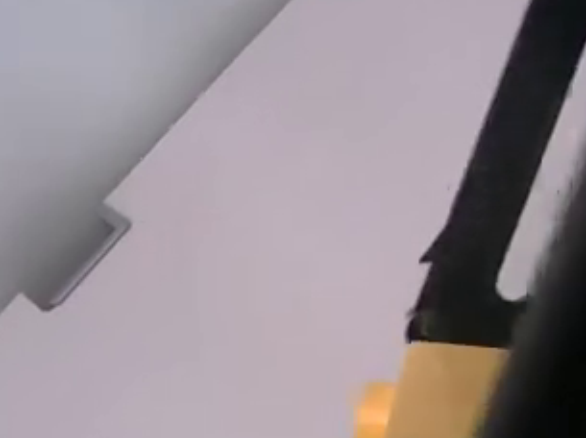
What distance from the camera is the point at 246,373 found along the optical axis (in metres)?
0.347

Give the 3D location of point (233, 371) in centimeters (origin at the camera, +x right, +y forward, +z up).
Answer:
(-2.7, 35.1, -7.1)

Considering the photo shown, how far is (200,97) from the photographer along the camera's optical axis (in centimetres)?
47.5

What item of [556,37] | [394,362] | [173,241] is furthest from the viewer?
[173,241]

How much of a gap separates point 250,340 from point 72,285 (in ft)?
0.398

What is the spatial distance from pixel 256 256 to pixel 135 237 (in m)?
0.079

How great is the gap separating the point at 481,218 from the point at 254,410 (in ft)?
0.817

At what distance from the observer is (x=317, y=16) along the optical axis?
1.552 ft

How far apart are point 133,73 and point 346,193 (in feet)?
0.524

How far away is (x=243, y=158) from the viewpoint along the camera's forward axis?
0.429m

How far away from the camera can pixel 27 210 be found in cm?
45.7

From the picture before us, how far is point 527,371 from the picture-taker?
0.035m

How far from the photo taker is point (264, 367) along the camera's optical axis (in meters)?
0.346

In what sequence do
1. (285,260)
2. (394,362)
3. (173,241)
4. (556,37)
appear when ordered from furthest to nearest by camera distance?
(173,241) > (285,260) > (394,362) > (556,37)

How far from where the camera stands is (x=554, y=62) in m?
0.104

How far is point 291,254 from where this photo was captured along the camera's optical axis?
37.7cm

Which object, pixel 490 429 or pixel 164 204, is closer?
pixel 490 429

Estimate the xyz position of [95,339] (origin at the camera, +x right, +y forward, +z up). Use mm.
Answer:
(-98, 398, -62)

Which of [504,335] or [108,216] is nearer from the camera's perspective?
[504,335]

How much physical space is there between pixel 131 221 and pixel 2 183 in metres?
0.070

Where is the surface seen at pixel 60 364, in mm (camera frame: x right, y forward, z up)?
(-115, 398, -74)

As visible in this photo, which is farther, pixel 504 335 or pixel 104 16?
pixel 104 16

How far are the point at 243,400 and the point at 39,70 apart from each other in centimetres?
21.1
